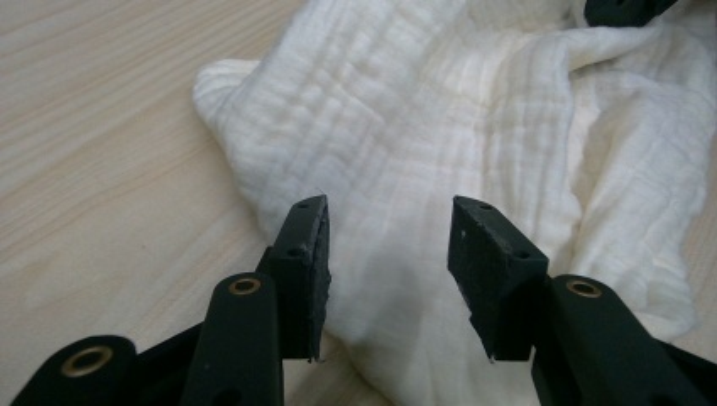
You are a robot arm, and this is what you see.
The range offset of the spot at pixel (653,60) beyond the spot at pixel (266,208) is 2.6 inches.
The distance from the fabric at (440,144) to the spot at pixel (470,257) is 2.7 inches.
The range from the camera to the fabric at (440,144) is 5.7 inches.
